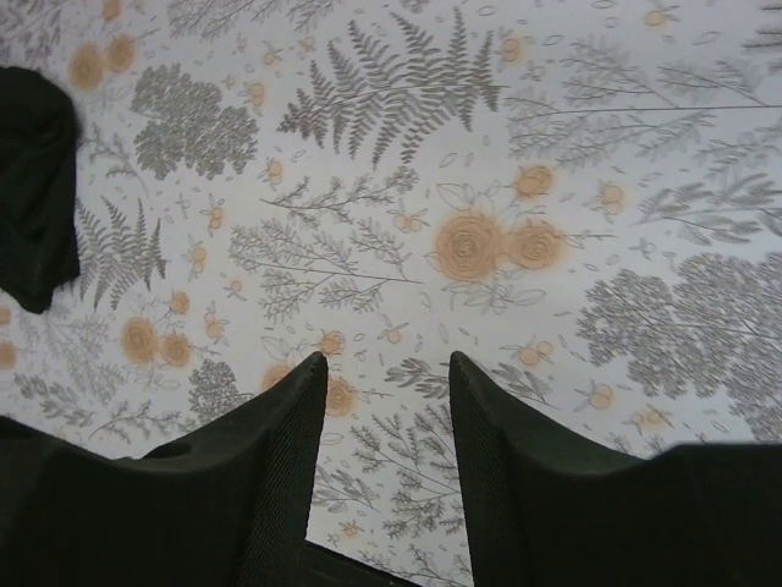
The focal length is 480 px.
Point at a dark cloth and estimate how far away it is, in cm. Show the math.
Position in the image: (39, 251)
Edges: (39, 75), (39, 312)
Span in pixels = 312 - 75 = 237 px
Physical span ≈ 20.9 cm
Depth = focal length * physical span / span in pixels = 480 * 20.9 / 237 = 42.3 cm
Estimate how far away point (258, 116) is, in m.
0.352
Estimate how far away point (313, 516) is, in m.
0.357
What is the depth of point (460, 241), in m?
0.307
